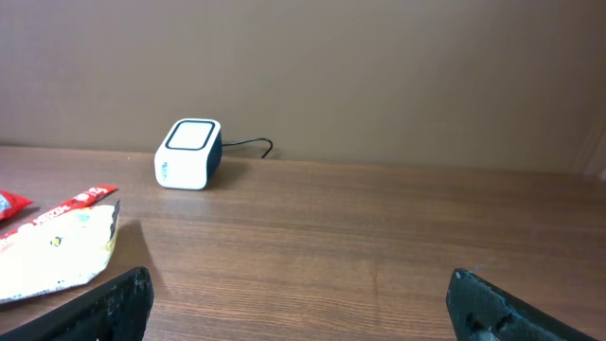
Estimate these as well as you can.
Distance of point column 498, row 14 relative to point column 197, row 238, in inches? 23.0
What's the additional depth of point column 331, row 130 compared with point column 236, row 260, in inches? 9.7
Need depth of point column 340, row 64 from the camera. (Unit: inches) 21.9
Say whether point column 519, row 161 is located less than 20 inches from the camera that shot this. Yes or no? no
